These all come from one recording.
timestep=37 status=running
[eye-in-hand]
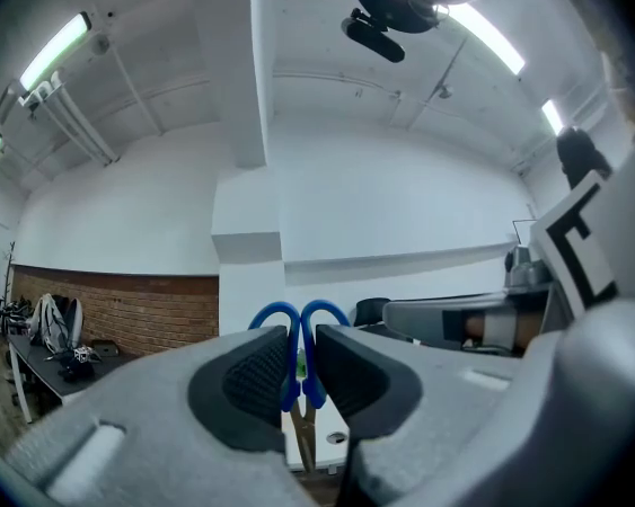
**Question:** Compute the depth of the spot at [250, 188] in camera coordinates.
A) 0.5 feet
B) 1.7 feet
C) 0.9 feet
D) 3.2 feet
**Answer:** D

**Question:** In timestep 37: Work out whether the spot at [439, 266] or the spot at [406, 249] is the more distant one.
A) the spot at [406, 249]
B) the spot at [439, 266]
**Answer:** B

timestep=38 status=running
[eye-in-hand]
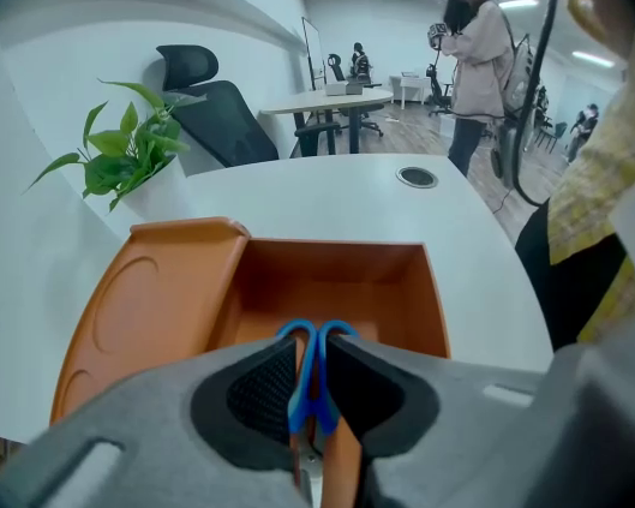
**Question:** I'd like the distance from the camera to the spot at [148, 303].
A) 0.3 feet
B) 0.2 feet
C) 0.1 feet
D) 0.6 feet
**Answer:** A

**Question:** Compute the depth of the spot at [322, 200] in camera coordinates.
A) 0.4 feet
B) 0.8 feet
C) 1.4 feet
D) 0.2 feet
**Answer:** B

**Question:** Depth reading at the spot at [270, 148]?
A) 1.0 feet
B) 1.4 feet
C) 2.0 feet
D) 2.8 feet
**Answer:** D

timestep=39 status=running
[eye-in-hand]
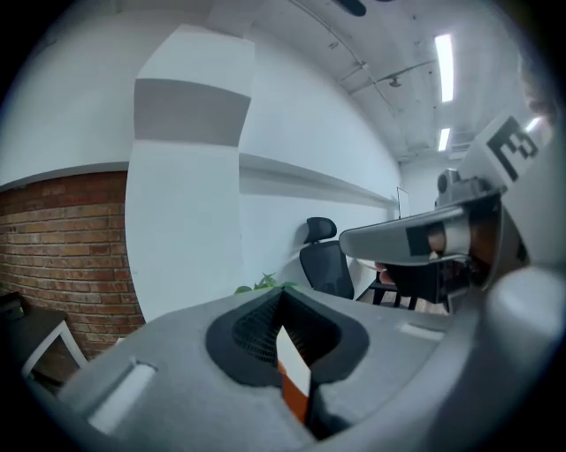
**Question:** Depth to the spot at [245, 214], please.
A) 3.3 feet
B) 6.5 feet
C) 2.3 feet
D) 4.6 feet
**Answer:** C

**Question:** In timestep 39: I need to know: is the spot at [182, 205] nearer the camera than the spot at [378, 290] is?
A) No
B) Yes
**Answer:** B

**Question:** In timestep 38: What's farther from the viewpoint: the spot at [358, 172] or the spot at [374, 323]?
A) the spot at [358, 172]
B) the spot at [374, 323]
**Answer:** A

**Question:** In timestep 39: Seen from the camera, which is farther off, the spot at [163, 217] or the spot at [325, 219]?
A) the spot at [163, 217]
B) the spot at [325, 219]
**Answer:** B

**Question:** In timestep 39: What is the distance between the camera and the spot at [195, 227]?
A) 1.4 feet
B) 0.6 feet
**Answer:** A

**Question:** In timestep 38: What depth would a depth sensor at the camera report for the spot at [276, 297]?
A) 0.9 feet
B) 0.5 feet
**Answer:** B

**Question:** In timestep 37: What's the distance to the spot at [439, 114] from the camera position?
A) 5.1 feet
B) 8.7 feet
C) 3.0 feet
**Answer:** A

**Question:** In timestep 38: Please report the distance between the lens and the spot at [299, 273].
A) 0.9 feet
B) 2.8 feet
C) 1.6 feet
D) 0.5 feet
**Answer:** D

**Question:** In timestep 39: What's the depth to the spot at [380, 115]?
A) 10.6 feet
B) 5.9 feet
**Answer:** B

